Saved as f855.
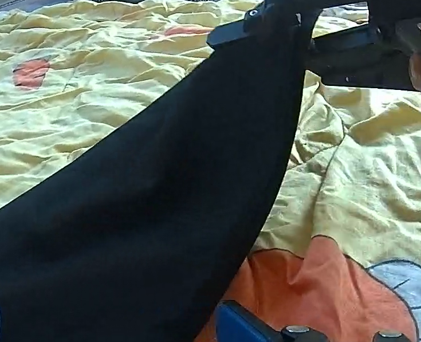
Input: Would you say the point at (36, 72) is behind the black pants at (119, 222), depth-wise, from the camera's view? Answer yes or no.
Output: Yes.
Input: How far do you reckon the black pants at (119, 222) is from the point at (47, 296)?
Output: 0.053 m.
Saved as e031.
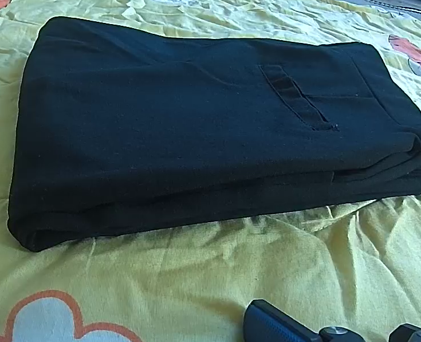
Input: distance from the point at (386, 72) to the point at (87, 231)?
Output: 0.268 m.
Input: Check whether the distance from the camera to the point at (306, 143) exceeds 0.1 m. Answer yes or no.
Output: Yes.
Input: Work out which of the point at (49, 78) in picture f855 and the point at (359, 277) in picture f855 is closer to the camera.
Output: The point at (359, 277) in picture f855.
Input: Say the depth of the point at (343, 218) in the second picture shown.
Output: 0.210 m.
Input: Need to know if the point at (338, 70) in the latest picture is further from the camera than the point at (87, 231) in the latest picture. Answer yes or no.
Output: Yes.
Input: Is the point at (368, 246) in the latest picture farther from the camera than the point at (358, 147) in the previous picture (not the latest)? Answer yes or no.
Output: No.
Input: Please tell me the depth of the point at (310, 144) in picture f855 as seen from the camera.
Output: 0.295 m.
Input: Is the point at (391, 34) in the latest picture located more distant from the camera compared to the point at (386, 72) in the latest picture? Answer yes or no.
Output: Yes.
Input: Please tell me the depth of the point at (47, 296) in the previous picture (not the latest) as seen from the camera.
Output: 0.178 m.
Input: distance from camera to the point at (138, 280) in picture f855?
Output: 0.185 m.
